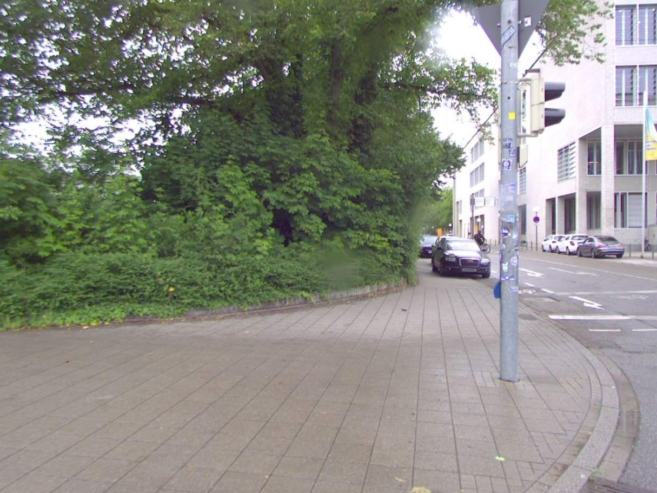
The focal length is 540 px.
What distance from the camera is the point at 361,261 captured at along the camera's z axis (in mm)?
12706

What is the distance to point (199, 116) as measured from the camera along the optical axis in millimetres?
13290

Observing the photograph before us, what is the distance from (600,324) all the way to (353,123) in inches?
342

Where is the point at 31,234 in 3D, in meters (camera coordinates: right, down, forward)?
(-4.88, -0.19, 8.96)

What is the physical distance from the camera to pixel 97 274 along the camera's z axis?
27.9ft

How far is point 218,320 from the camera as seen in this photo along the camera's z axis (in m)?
8.91

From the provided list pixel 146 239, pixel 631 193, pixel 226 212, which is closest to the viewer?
pixel 146 239

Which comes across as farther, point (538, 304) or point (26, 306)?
point (538, 304)

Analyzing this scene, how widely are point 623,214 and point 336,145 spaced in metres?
36.8

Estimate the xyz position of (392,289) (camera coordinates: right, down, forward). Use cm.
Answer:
(170, 108, 1409)

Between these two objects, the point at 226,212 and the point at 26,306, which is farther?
the point at 226,212

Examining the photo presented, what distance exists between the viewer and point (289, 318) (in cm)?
926

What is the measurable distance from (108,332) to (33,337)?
0.93 m

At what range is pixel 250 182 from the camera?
11.5 m

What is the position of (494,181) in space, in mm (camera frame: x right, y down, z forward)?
(24559, -9324, 78556)

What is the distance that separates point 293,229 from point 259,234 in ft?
2.84

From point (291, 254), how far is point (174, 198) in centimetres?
338

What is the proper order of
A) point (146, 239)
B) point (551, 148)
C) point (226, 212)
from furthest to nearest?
1. point (551, 148)
2. point (226, 212)
3. point (146, 239)

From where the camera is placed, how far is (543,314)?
10.8 meters

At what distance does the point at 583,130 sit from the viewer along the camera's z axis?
1662 inches

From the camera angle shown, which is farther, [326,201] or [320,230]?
[320,230]

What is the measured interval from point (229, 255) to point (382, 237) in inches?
193

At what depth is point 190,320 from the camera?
8.90 metres
